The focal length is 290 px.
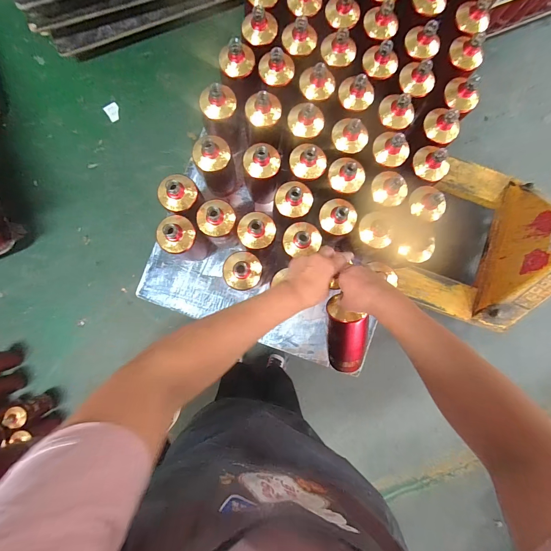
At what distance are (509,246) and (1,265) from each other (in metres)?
2.107

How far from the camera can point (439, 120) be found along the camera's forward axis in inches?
24.50

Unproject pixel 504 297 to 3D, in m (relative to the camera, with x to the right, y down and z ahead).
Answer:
(0.913, 0.088, 1.171)

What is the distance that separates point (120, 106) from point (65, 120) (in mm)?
247

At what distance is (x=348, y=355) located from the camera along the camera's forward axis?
1.985ft

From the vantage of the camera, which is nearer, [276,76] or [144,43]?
[276,76]

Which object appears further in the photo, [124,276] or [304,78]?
[124,276]

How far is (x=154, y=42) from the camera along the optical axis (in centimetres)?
141.7

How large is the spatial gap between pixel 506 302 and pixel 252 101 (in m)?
1.217

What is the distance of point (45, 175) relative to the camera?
4.216ft

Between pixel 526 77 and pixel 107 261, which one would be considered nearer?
pixel 107 261

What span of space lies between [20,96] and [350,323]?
178.7 centimetres

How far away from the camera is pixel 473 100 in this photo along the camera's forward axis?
0.645m

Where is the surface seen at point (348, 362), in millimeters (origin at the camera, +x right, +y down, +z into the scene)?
(151, 181, 611)

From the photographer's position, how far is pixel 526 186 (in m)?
1.239

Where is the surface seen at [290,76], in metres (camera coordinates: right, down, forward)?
(0.031, -0.425, 0.627)

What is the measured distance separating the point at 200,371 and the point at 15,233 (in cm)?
138.8

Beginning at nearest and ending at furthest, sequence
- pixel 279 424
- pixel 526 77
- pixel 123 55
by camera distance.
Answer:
pixel 279 424
pixel 123 55
pixel 526 77

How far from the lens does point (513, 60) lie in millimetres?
1644

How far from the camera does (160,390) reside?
0.892ft

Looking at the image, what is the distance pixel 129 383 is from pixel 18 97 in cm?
176.2

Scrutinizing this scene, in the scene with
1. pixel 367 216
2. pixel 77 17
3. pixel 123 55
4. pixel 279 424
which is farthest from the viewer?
pixel 123 55

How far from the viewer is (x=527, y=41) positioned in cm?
161.2
